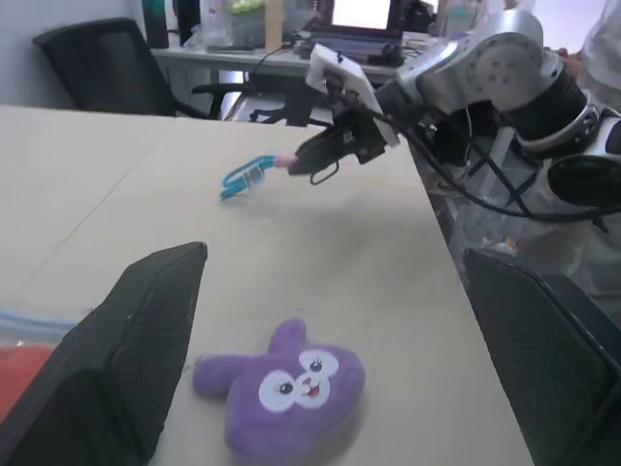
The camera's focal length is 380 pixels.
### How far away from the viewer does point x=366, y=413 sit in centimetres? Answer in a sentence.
From where the picture was taken, point x=366, y=413 is about 26.6 centimeters away.

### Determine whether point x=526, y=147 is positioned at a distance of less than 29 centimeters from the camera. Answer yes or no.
No

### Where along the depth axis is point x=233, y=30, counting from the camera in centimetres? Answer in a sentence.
In camera coordinates, point x=233, y=30 has a depth of 121.4 centimeters.

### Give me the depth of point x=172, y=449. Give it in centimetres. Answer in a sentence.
From the look of it, point x=172, y=449 is 23.7 centimeters from the camera.

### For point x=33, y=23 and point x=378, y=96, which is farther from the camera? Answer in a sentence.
Of the pair point x=33, y=23 and point x=378, y=96, the one farther out is point x=33, y=23.

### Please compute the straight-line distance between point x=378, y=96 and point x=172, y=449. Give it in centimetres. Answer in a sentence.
The actual distance between point x=378, y=96 and point x=172, y=449 is close to 34.6 centimeters.

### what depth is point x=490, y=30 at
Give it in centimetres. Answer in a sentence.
The estimated depth of point x=490, y=30 from the camera is 31.7 centimeters.

